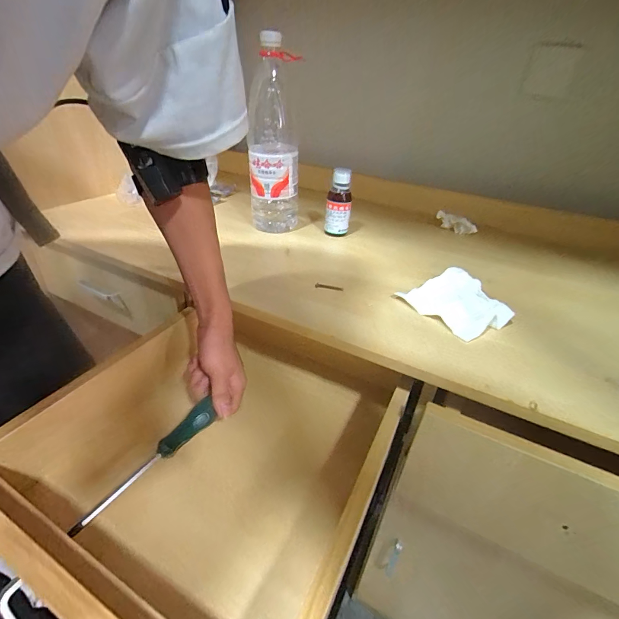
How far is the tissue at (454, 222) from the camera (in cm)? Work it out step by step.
Endpoints: (435, 217), (477, 231)
True size ~ 9.7 cm
Size in the image = sqrt((477 - 435)**2 + (231 - 217)**2) = 44 px
Focal length ~ 340 px
Depth = focal length * true size / size in the image = 340 * 9.7 / 44 = 75.0 cm
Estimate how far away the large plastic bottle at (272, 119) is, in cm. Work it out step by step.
Endpoints: (271, 30), (274, 232)
True size ~ 36.8 cm
Size in the image = sqrt((274 - 271)**2 + (232 - 30)**2) = 202 px
Depth = focal length * true size / size in the image = 340 * 36.8 / 202 = 61.9 cm
